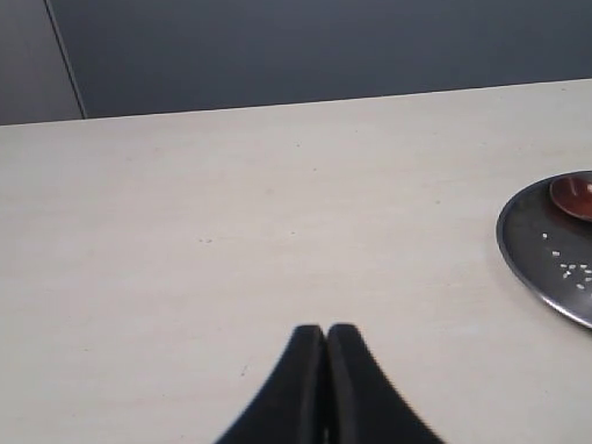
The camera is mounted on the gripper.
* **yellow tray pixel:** No yellow tray in this image.
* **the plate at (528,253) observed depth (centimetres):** 41.7
